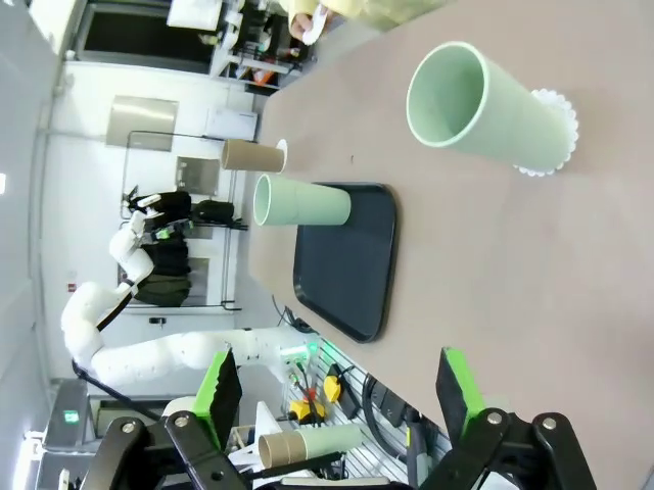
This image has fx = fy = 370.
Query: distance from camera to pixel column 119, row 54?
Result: 3.39m
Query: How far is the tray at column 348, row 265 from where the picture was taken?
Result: 0.66m
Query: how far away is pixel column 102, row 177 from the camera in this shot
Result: 3.56m
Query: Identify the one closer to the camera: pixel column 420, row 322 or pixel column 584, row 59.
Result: pixel column 584, row 59
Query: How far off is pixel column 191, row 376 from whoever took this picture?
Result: 4.20m
